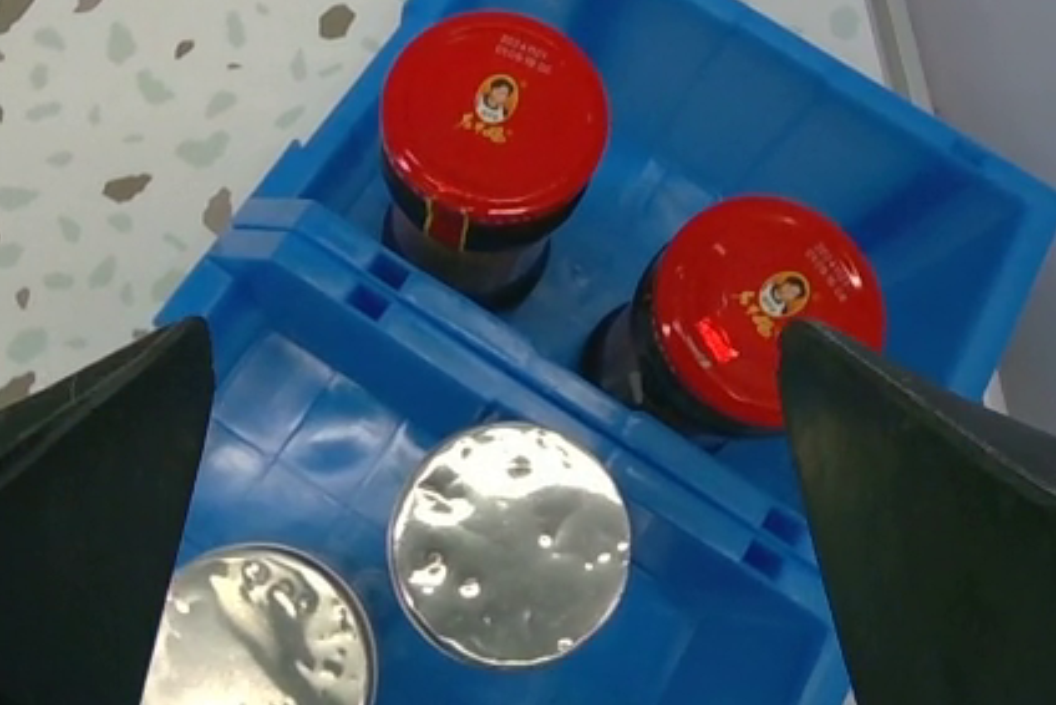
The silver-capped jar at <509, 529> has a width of 56 mm.
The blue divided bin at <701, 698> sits 328 mm from the camera.
